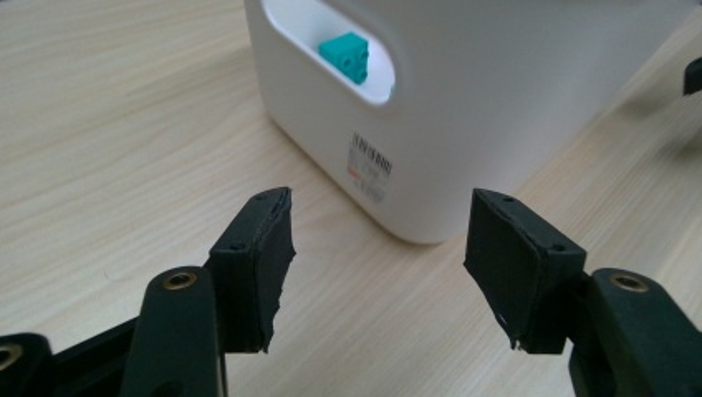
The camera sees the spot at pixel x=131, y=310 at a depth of 17.3 cm.
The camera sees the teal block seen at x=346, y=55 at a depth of 24.8 cm.
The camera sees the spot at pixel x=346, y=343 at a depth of 17.2 cm.
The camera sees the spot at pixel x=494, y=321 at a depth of 18.5 cm.
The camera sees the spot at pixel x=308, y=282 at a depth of 18.8 cm.
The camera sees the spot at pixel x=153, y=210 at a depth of 20.5 cm.
